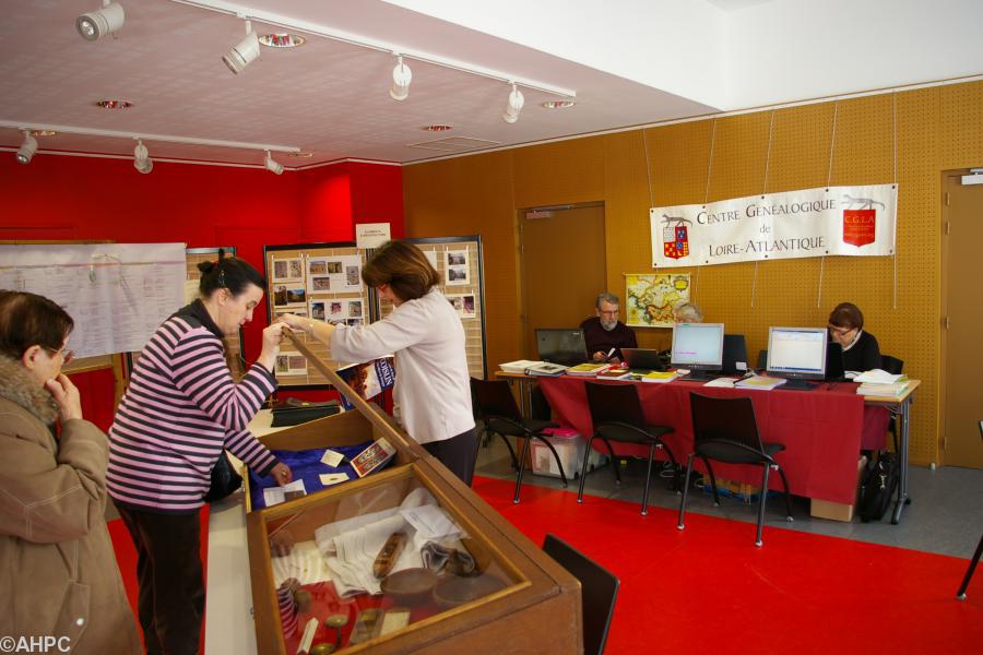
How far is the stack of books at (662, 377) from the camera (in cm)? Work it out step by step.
Edge pixels: (641, 377), (678, 376)
True size ~ 27.1 cm
Size in the image = sqrt((678 - 641)**2 + (377 - 376)**2) = 37 px
Focal length ~ 670 px
Distance from the camera = focal length * true size / size in the image = 670 * 27.1 / 37 = 490.7 cm
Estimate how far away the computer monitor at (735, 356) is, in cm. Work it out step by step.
Edge pixels: (734, 334), (734, 374)
True size ~ 30.0 cm
Size in the image = 374 - 334 = 40 px
Distance from the camera = focal length * true size / size in the image = 670 * 30.0 / 40 = 502.5 cm
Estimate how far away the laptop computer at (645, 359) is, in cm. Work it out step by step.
Edge pixels: (623, 360), (661, 360)
True size ~ 30.0 cm
Size in the image = 661 - 623 = 38 px
Distance from the camera = focal length * true size / size in the image = 670 * 30.0 / 38 = 528.9 cm
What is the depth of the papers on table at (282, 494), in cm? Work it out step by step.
Edge pixels: (263, 498), (305, 487)
True size ~ 14.1 cm
Size in the image = sqrt((305 - 263)**2 + (498 - 487)**2) = 43 px
Distance from the camera = focal length * true size / size in the image = 670 * 14.1 / 43 = 219.7 cm
